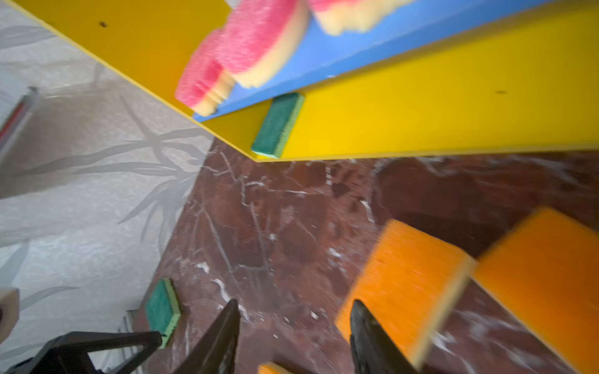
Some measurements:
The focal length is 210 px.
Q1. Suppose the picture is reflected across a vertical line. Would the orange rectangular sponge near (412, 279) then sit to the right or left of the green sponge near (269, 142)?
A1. left

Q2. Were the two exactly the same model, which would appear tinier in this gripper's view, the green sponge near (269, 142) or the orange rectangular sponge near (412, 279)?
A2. the green sponge

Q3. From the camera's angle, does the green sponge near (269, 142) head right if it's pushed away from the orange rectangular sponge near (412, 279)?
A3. no

